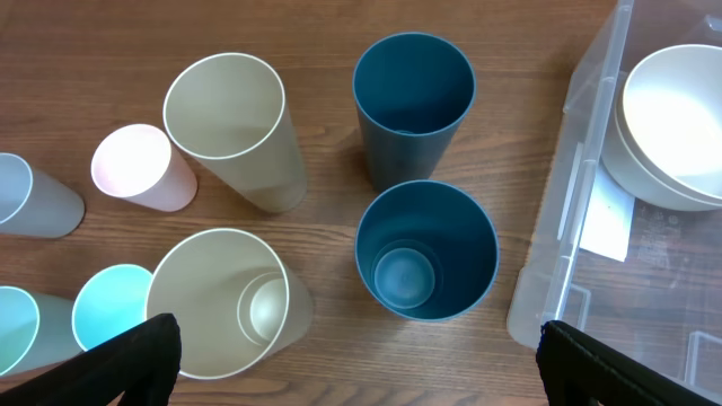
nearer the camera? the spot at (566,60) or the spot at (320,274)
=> the spot at (320,274)
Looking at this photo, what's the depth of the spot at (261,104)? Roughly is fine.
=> 332 millimeters
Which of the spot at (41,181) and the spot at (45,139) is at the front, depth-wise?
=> the spot at (41,181)
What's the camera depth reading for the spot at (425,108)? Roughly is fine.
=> 354 millimeters
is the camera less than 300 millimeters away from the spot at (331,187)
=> nope
